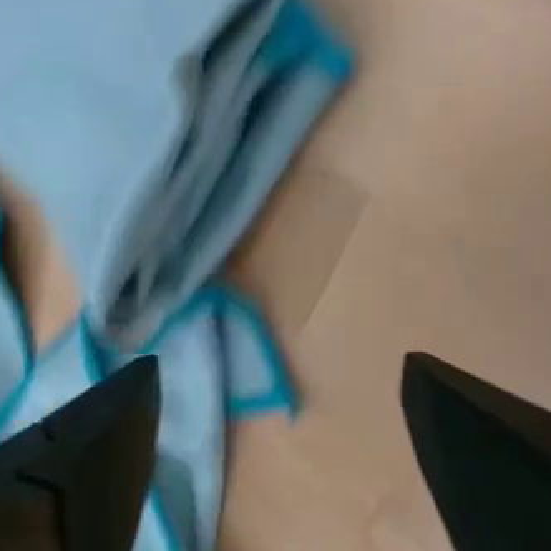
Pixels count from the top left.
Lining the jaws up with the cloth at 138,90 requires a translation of 3.7 centimetres to the left and 5.4 centimetres up.
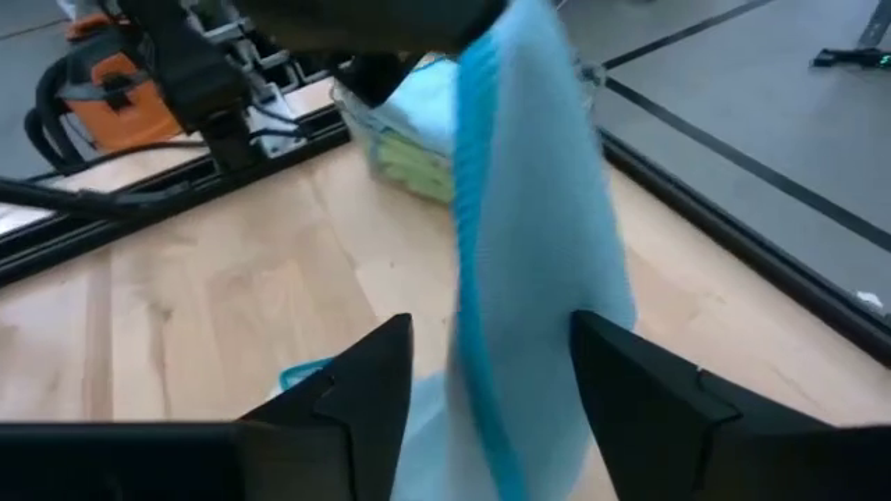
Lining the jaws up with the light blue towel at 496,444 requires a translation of 0.2 centimetres to the right and 3.0 centimetres down.
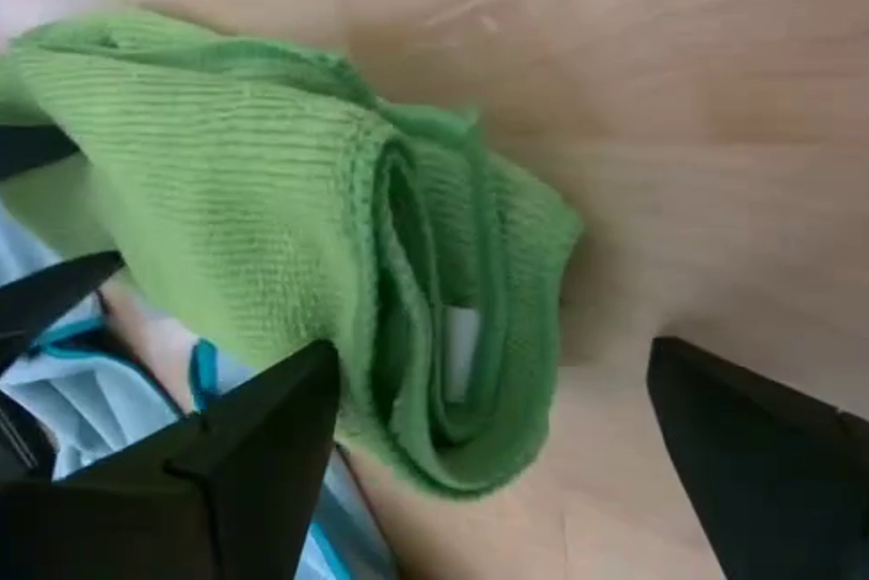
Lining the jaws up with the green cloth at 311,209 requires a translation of 3.3 centimetres to the left and 2.9 centimetres up.
